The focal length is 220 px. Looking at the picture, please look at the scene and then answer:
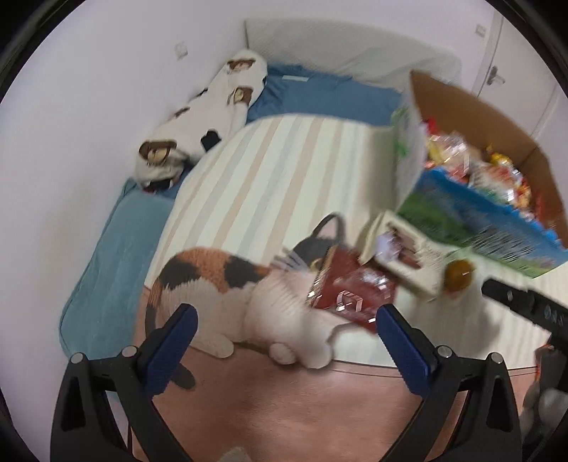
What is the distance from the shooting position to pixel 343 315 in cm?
18.4

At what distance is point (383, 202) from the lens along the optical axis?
234 mm

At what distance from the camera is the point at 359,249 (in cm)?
21.0

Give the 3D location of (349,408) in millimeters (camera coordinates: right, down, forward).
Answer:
(64, 168, 160)

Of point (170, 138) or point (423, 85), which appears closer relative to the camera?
point (423, 85)

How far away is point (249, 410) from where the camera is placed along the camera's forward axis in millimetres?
163

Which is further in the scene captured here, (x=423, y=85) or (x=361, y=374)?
(x=423, y=85)

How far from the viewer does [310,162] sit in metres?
0.263

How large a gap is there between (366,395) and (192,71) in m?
1.233

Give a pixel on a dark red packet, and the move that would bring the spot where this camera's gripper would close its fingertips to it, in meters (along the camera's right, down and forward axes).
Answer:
(351, 295), offset (0.062, 0.019, 0.060)

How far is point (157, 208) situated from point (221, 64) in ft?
3.151

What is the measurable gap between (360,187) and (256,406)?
264 millimetres

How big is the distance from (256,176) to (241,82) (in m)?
0.950

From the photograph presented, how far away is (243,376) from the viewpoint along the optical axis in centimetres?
17.5

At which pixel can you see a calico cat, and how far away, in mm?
[227,284], 204 mm

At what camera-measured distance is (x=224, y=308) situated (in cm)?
19.3

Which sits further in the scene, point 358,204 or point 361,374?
point 358,204

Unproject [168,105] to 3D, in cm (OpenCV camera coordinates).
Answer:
(-49.7, -56.1, 71.2)

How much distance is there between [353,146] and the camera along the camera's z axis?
0.275 m
